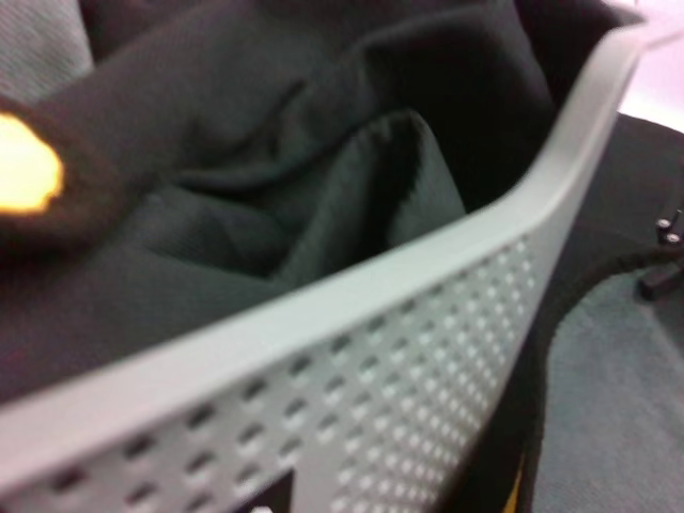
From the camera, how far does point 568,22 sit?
0.18 metres

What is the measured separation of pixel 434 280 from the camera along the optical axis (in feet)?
0.39

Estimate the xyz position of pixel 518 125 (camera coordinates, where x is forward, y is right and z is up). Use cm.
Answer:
(15.9, 4.5, 3.3)

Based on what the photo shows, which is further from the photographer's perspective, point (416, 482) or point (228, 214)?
point (416, 482)

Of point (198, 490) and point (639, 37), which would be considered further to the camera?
point (639, 37)

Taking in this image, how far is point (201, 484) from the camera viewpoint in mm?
104

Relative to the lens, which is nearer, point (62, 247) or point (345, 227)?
point (62, 247)

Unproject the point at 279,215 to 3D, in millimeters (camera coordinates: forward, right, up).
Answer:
(160, -14, 11)

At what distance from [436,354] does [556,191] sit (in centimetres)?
4.5

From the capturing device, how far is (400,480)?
17.2 centimetres

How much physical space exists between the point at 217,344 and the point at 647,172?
1.974 ft

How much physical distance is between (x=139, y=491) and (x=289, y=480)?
0.124 ft

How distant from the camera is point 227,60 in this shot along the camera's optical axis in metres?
0.16

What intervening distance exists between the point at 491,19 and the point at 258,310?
9.5cm

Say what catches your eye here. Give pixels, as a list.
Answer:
- towel (609,406)

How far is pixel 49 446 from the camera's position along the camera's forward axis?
2.94 inches

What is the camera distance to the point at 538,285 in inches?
7.14

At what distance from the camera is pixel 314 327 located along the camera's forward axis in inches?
3.93
